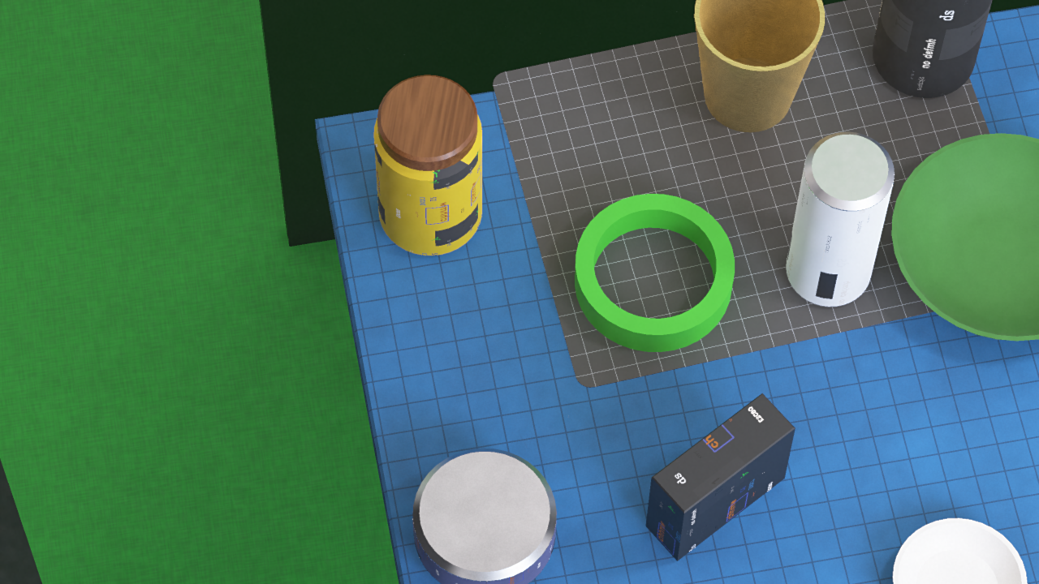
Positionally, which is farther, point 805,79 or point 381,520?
point 381,520

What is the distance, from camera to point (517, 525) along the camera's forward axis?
6.111ft

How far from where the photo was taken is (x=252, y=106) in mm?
2910

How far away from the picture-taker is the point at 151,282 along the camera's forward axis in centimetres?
282.6

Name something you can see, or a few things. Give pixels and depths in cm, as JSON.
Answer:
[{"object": "jar", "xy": [428, 165], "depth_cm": 187.8}, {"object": "can", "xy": [839, 218], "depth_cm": 186.1}]

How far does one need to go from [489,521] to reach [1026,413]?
34.1 cm

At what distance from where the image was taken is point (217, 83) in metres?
2.92

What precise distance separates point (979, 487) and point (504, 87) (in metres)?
0.40

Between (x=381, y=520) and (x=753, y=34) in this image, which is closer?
(x=753, y=34)

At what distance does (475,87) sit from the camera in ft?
8.71

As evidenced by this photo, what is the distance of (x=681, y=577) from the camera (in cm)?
188.6

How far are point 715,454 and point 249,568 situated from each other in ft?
3.08

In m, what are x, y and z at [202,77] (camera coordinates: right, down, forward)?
(-0.292, -0.198, 2.923)

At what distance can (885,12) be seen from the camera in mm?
1987

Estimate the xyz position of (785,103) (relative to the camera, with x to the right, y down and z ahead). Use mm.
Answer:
(168, -119, 1999)

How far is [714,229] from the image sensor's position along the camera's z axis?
1.97m

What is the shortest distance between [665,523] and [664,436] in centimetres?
7.9
